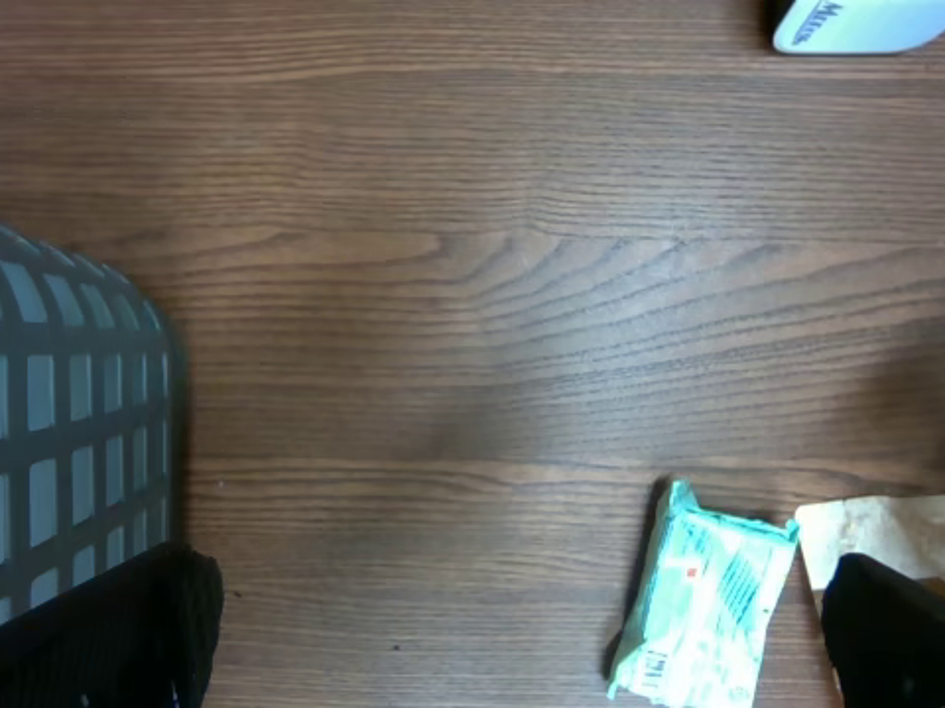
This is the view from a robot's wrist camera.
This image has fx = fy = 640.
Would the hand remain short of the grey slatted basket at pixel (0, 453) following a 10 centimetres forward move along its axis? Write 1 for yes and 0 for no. 0
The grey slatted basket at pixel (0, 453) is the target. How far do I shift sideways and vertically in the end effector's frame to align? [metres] left 0.146 metres, down 0.033 metres
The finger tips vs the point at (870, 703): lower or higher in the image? higher
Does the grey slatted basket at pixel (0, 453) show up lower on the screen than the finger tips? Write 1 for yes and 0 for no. 0
